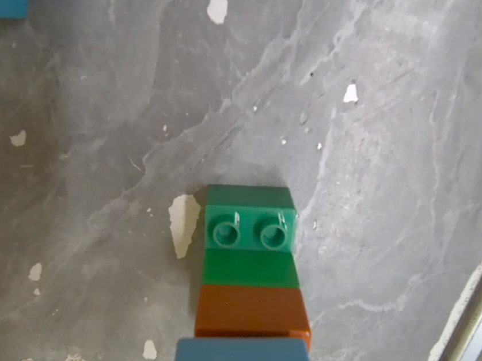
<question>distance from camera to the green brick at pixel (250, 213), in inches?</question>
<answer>5.2 in</answer>
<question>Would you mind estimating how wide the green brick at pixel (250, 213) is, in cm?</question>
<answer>2.2 cm</answer>
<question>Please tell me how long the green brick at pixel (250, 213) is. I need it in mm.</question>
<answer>31 mm</answer>
